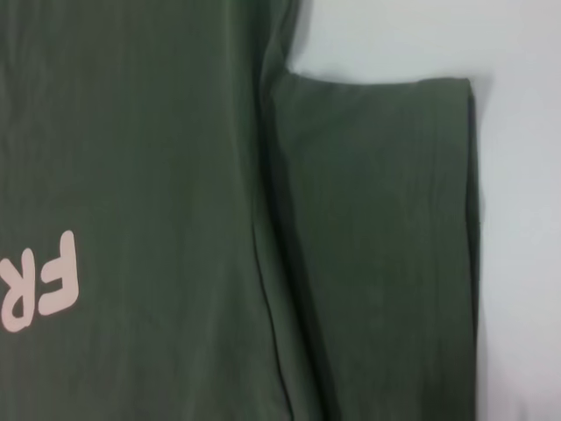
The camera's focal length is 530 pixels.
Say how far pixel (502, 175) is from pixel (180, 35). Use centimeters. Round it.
20 cm.
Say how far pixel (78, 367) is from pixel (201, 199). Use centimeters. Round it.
12 cm.
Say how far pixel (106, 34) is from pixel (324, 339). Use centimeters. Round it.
24 cm.
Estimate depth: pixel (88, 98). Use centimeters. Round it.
34 cm.
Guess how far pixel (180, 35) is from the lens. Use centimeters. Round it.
31 cm.
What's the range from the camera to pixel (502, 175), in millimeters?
208 mm.
